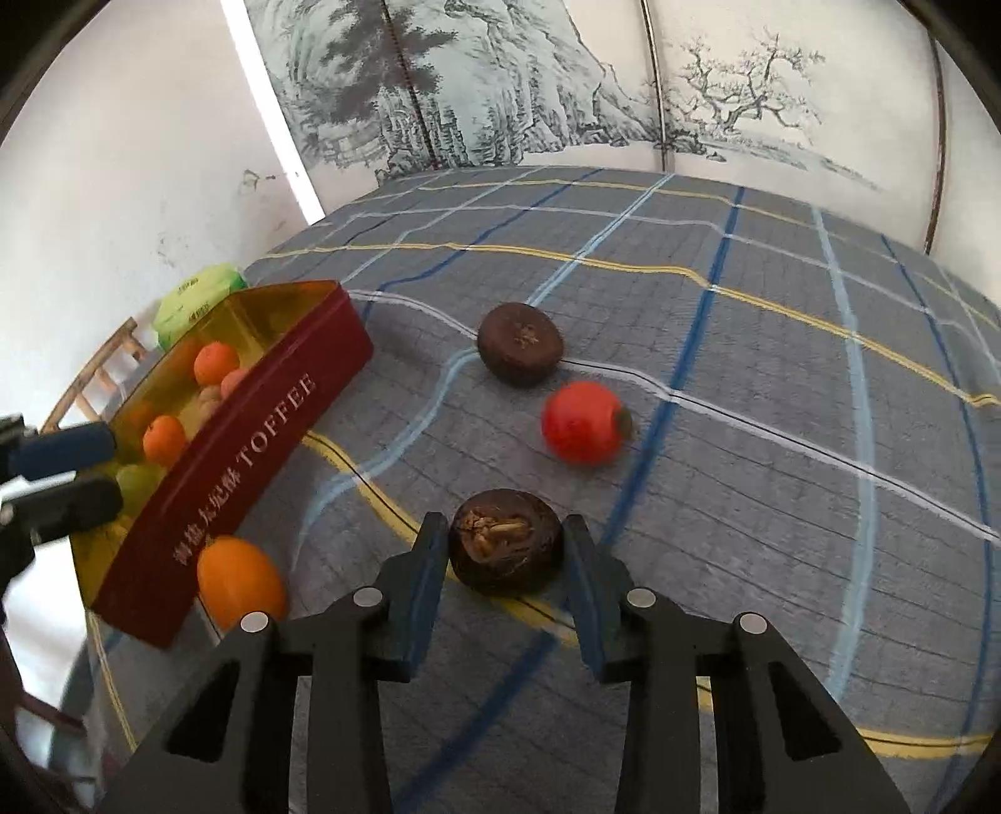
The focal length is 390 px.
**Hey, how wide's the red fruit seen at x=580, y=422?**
Approximately 33 millimeters.

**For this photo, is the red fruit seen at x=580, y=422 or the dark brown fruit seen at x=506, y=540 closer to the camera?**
The dark brown fruit.

